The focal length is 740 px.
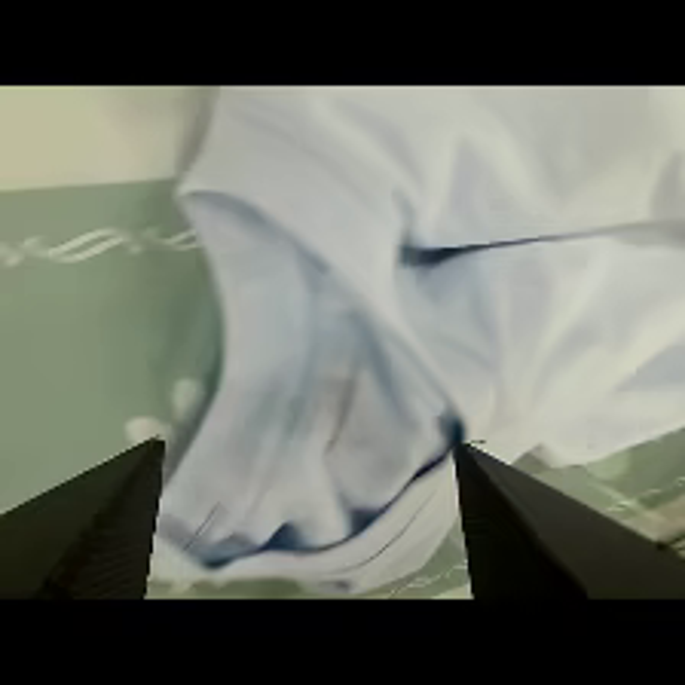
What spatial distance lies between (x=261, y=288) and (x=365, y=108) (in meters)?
0.072

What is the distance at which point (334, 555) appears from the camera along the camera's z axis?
367mm

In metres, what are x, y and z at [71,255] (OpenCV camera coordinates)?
(-0.074, -0.030, 0.221)

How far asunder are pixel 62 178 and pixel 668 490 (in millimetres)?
489

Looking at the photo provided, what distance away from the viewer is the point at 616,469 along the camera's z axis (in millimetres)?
479

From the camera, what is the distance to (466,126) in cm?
27.9

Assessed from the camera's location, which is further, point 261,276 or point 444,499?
point 444,499

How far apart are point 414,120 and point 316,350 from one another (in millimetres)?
94

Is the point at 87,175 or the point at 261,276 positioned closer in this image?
the point at 87,175

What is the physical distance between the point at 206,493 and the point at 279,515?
45 millimetres

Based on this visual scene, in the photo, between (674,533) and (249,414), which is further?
(674,533)

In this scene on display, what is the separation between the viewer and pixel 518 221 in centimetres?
32.0

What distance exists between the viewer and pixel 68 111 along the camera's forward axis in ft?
0.655

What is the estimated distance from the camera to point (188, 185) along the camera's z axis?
0.230 meters

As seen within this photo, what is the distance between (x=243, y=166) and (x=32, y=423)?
0.109 meters

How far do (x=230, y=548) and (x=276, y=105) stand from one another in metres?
0.190

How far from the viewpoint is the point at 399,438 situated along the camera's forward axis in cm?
34.7

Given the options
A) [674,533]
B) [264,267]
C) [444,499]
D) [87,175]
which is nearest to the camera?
[87,175]

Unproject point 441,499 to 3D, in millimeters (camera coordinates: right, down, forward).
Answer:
(66, 77, 392)

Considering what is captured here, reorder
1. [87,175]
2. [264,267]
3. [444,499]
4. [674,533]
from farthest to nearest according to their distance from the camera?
1. [674,533]
2. [444,499]
3. [264,267]
4. [87,175]

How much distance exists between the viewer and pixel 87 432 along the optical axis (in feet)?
0.837

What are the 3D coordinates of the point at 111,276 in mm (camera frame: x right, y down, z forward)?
(-65, -25, 231)

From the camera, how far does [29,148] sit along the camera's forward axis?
0.199m
